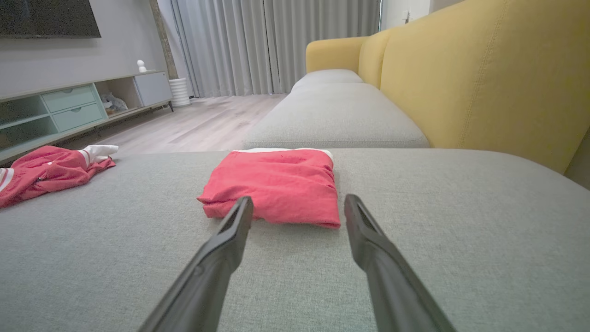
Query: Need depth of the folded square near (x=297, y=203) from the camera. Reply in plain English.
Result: Maybe 23 cm.
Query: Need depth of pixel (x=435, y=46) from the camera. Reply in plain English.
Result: Maybe 67 cm.
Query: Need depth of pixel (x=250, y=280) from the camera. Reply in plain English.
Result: Maybe 21 cm.
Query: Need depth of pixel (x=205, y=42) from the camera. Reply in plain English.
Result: Maybe 340 cm.
